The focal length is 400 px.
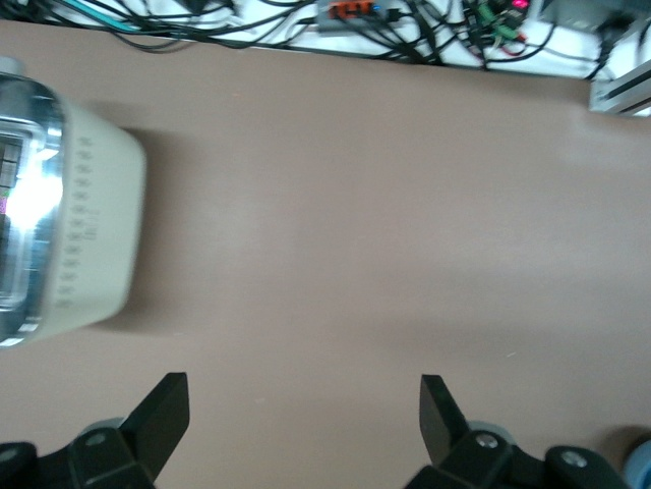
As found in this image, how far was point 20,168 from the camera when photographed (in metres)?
0.34

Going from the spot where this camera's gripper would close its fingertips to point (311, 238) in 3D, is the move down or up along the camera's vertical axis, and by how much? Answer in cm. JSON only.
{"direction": "up", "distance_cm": 7.6}

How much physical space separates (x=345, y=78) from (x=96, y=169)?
324 mm

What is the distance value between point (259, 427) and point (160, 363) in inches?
6.23

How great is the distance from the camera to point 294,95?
52.5cm

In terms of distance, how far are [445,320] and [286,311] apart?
212 mm

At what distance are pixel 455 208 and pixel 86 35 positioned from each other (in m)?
0.54

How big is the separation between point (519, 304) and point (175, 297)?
0.46 m

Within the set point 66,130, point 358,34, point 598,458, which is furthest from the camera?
point 358,34

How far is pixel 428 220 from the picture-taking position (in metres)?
0.53

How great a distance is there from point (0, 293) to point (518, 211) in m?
0.58

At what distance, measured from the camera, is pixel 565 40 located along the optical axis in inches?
20.71

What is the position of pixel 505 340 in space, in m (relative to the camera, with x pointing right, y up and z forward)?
(0.237, -0.123, 0.528)

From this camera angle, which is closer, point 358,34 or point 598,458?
point 598,458

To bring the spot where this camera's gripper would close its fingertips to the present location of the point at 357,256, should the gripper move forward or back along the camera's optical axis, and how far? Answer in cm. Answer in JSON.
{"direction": "forward", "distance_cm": 36.2}

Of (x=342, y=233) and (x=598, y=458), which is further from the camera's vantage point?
(x=342, y=233)

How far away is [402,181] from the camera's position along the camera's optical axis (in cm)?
52.6

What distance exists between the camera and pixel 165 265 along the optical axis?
523mm

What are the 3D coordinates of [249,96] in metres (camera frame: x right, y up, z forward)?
(-0.105, 0.204, 0.525)

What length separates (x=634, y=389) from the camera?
52.9cm

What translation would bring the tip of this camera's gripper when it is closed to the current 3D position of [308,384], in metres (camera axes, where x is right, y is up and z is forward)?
(-0.016, -0.119, 0.361)

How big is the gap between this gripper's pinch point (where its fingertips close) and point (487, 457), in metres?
0.08

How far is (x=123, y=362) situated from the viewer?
1.718ft

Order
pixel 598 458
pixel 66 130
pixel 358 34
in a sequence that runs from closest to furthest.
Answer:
1. pixel 598 458
2. pixel 66 130
3. pixel 358 34

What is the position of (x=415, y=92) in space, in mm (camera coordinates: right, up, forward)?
(116, 210, 527)

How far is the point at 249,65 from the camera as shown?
52.5 centimetres
